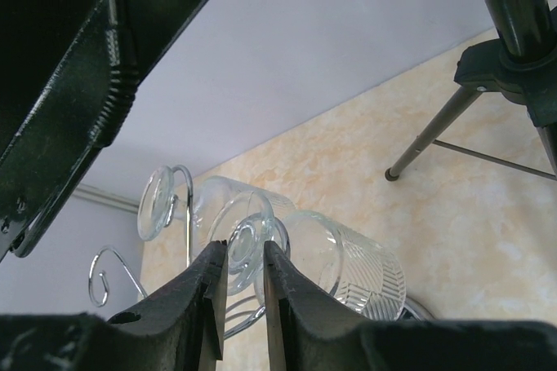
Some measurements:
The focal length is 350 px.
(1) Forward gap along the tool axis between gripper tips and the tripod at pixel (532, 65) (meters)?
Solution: 0.076
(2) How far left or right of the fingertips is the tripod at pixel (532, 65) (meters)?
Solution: right: 0.139
